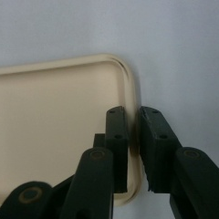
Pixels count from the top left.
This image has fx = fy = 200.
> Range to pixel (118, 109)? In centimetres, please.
9.2 cm.
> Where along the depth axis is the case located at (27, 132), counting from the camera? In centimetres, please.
12.2 cm.
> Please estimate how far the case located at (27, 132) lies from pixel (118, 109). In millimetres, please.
64 mm.
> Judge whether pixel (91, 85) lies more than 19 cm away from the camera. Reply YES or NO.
NO.
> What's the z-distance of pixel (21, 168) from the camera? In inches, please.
4.6 in.
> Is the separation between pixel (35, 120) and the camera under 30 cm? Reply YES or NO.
YES.
